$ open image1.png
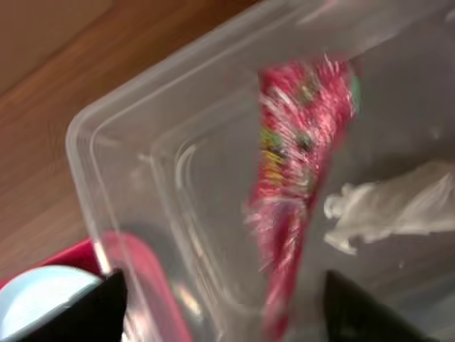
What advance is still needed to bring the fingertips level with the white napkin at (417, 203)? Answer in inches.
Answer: Around 4.0 inches forward.
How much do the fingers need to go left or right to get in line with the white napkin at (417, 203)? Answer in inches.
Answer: 4.9 inches right.
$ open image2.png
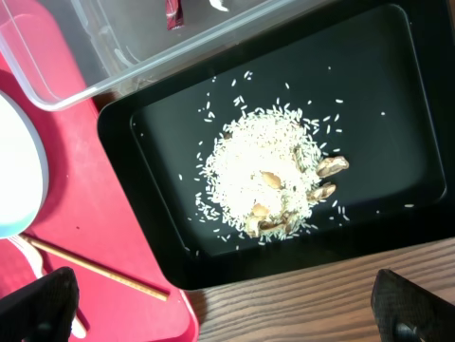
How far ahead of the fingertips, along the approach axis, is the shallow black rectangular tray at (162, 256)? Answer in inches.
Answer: 6.4 inches.
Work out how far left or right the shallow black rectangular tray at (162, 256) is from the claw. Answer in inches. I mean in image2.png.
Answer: Approximately 2.4 inches left.
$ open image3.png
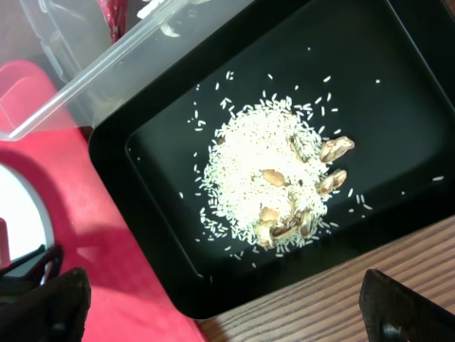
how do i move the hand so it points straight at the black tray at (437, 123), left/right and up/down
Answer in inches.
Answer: Move 6.0 inches right and 0.4 inches up to align with the black tray at (437, 123).
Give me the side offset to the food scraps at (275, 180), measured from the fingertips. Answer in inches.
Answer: Roughly 1.6 inches right.
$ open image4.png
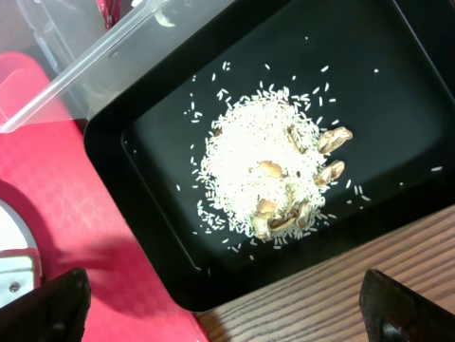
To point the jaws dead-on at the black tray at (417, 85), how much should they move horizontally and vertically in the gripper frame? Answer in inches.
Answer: The offset is 5.4 inches right and 1.4 inches up.
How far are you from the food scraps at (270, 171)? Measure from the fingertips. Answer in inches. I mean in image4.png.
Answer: 6.3 inches in a straight line.
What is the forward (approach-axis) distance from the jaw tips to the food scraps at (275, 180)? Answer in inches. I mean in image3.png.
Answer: 6.0 inches along the approach axis.
